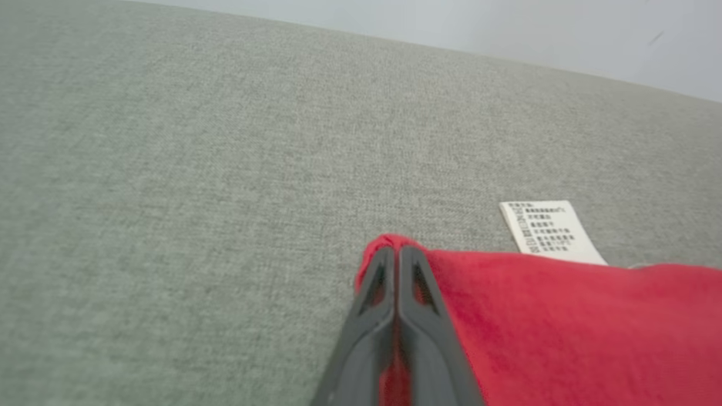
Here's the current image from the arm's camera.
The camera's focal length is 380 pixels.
[INFO] point (200,257) distance to camera: 0.097 meters
[INFO] farther from viewpoint point (441,249) vs point (190,129): Point (190,129)
[INFO] viewer distance to point (541,34): 0.384 meters
[INFO] depth of point (171,134): 0.132 meters
[INFO] range point (190,129) to point (518,16): 0.362 meters
[INFO] camera range to point (518,16): 0.374 meters
[INFO] camera range to point (146,181): 0.115 meters
